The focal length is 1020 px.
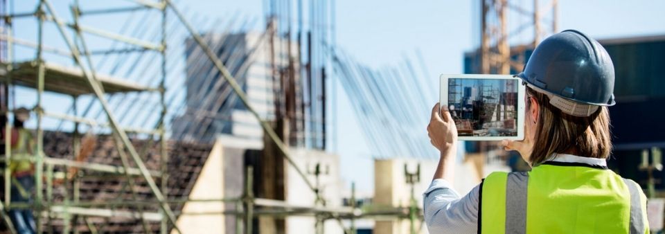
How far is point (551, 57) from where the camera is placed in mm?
2023

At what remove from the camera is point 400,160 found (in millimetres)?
13625

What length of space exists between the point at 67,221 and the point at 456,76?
7031 mm

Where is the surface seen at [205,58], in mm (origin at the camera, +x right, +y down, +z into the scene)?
(-2576, -1186, 20641)

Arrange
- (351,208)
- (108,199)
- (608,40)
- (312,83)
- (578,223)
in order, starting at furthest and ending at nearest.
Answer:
1. (608,40)
2. (312,83)
3. (108,199)
4. (351,208)
5. (578,223)

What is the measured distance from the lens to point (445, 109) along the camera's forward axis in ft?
7.29

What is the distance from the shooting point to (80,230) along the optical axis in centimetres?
1062

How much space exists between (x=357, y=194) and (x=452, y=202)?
84.2ft

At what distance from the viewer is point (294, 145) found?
1376 cm

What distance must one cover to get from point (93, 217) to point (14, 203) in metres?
1.99

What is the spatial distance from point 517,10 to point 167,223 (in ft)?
74.7

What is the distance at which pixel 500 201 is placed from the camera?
1.92m

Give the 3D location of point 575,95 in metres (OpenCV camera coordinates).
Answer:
(0.47, -0.04, 1.99)

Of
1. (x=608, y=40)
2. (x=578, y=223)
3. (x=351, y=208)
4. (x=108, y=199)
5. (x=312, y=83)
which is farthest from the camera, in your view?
(x=608, y=40)

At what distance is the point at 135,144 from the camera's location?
12.4 m

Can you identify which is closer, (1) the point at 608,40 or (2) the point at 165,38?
(2) the point at 165,38

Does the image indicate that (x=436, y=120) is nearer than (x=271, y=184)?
Yes

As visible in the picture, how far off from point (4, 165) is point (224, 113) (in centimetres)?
2101

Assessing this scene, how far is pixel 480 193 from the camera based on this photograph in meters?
1.95

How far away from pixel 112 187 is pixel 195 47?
34.4ft

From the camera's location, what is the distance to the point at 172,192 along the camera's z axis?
39.8 feet

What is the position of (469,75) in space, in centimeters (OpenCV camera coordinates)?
(30, -9, 222)

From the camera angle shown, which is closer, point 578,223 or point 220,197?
point 578,223
